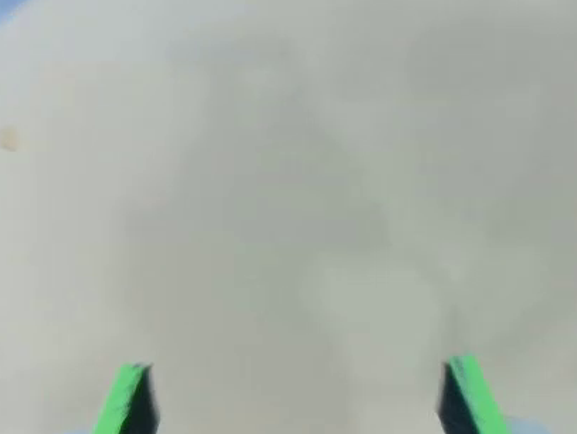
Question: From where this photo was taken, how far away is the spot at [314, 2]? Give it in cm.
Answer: about 33.4 centimetres

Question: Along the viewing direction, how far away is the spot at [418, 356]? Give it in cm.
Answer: about 30.1 centimetres

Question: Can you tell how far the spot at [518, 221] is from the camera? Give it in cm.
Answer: about 30.7 centimetres

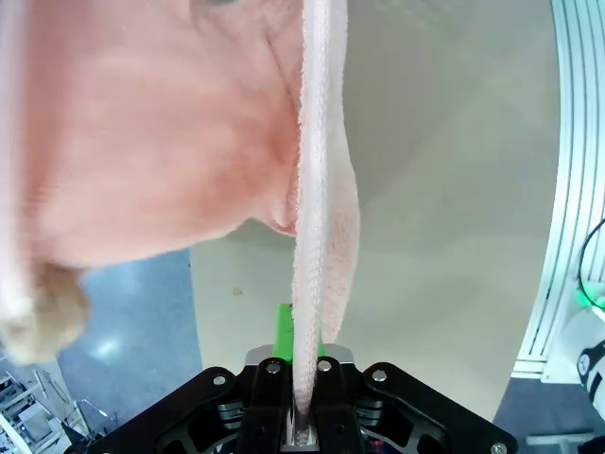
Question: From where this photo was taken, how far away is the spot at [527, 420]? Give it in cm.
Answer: about 138.2 centimetres

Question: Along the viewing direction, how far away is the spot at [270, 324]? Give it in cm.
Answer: about 59.6 centimetres

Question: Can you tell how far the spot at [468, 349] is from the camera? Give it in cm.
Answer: about 48.6 centimetres

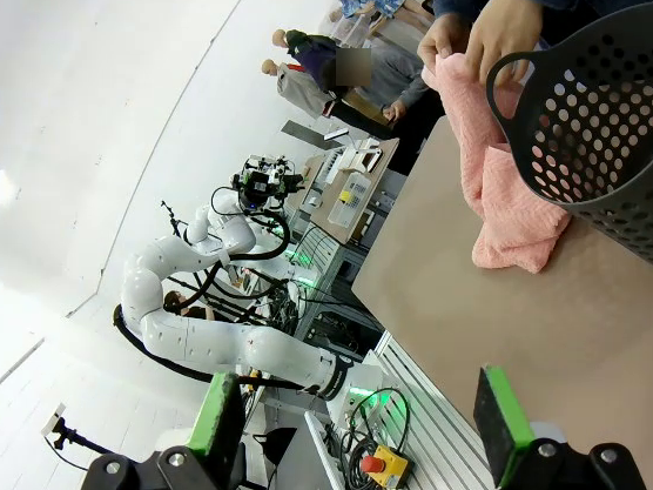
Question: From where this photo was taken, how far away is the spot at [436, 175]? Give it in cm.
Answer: about 106.8 centimetres

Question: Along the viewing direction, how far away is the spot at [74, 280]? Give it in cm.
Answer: about 371.6 centimetres

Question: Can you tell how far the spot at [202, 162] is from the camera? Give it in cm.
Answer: about 372.6 centimetres

